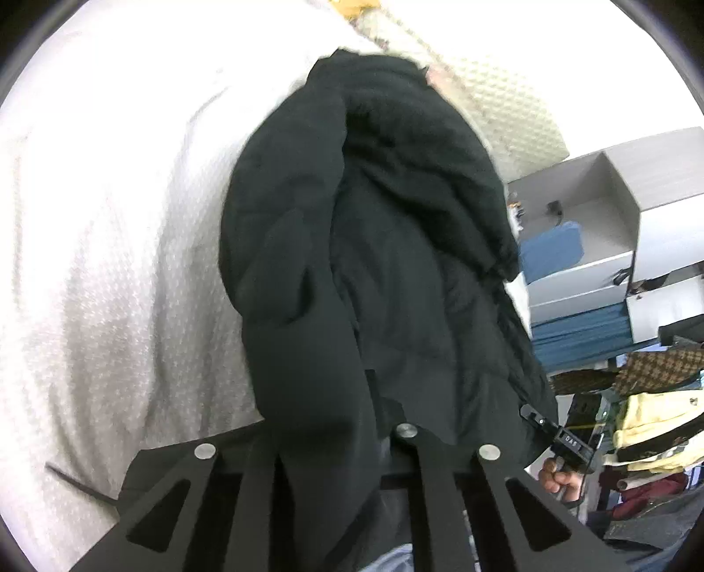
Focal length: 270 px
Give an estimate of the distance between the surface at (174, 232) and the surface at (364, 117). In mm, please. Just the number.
192
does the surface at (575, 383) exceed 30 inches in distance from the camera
Yes
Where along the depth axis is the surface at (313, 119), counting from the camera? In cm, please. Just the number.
14.8
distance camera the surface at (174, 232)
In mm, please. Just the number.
158
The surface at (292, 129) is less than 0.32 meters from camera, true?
Yes
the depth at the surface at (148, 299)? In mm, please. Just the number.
140
